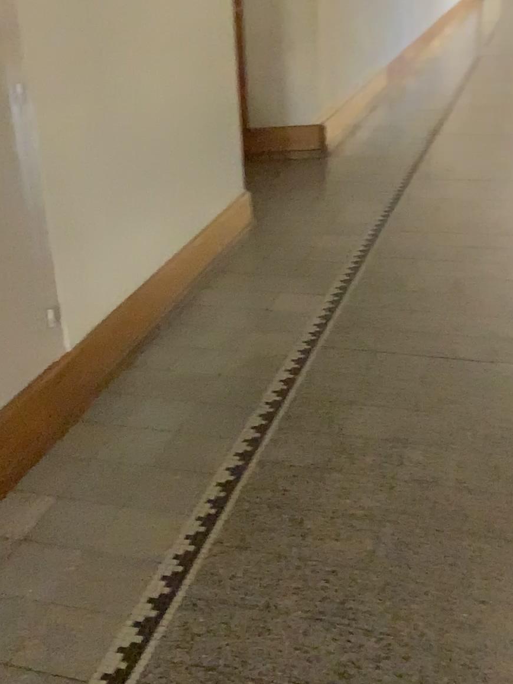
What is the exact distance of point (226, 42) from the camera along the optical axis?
418 cm

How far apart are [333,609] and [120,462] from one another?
874 mm

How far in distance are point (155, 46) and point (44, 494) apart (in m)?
1.75

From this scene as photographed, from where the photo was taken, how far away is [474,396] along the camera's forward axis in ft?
10.2

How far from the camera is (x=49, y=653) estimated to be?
2127 millimetres

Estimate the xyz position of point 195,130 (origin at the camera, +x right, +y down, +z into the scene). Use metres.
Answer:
(-0.26, -0.90, 3.92)

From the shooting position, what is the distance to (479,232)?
454 cm

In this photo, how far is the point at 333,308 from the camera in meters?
3.82

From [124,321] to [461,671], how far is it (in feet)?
5.84

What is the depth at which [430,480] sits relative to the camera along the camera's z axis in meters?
2.69

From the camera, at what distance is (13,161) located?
2633 millimetres

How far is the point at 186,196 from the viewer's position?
12.8ft

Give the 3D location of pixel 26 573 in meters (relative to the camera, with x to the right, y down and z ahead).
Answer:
(-0.57, 0.57, 2.38)

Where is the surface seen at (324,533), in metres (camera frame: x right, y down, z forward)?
(0.17, 0.49, 2.50)

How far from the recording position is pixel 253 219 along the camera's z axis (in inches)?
193

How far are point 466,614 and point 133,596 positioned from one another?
76 centimetres
